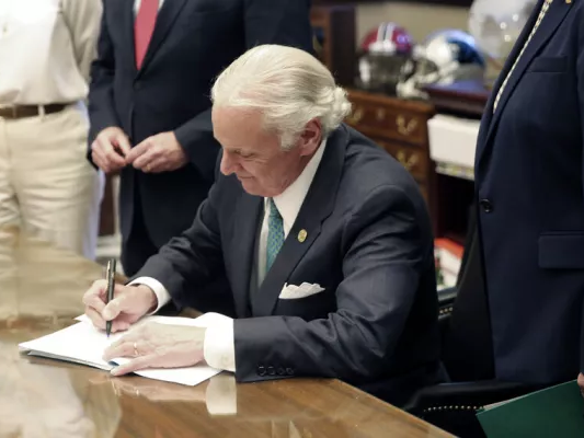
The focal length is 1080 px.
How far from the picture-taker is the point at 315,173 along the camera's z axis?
212 cm

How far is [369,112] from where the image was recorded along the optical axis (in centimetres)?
457

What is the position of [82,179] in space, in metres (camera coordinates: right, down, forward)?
(-0.62, -0.12, 3.19)

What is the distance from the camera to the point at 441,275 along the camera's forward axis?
168 inches

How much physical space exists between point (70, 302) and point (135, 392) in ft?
1.74

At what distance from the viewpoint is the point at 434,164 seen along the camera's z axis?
4.32 m

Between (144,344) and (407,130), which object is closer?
(144,344)

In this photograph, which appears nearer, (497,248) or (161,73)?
(497,248)

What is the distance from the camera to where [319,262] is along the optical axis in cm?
205

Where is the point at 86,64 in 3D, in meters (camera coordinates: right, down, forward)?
(-0.62, -0.47, 3.25)

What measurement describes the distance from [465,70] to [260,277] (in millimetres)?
2350

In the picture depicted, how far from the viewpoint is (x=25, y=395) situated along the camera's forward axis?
6.00ft

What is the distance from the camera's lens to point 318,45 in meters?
4.99

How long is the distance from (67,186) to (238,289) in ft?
3.66

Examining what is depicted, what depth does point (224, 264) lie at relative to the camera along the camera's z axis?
2.45 m

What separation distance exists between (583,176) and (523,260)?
0.22 m

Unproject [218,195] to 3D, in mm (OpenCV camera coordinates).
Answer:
(-160, -51, 2356)

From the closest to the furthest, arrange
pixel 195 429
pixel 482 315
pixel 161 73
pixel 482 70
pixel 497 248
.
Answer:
pixel 195 429 < pixel 497 248 < pixel 482 315 < pixel 161 73 < pixel 482 70

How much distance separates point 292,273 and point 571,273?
1.69 feet

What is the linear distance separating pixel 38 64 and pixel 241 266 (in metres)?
1.20

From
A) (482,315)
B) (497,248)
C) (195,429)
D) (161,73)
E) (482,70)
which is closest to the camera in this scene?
(195,429)

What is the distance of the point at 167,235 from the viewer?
291 centimetres

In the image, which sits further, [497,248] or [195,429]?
[497,248]
